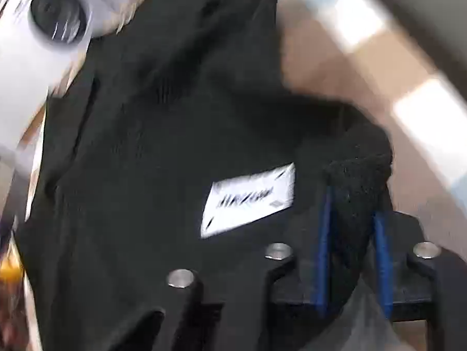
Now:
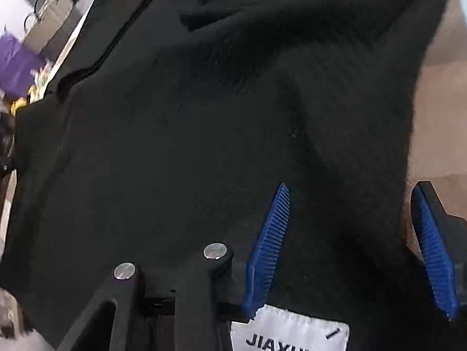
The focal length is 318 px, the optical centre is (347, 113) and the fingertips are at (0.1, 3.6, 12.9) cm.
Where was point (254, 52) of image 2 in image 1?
[182, 75]
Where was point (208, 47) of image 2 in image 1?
[154, 87]
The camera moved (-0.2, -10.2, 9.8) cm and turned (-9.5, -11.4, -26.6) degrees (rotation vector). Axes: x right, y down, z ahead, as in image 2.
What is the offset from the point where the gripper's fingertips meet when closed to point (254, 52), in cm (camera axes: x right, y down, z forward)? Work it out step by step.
Match in image 1: (182, 75)
Lens distortion: too large to triangulate
Depth ≈ 19.6 cm
Right of the camera ≈ -6.0 cm
Down from the camera ≈ -3.9 cm
From the fingertips = (right, down, depth) - fingertips = (-6.0, -3.9, 19.6) - (0.1, 3.6, 12.9) = (-6.1, -7.5, 6.7) cm
Between the fingers? no
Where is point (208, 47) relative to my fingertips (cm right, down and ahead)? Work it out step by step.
Match in image 1: (154, 87)
Lens distortion: too large to triangulate
Depth ≈ 20.3 cm
Right of the camera ≈ -9.7 cm
Down from the camera ≈ -4.6 cm
From the fingertips = (right, down, depth) - fingertips = (-9.7, -4.6, 20.3) - (0.1, 3.6, 12.9) = (-9.8, -8.2, 7.4) cm
Between the fingers? no
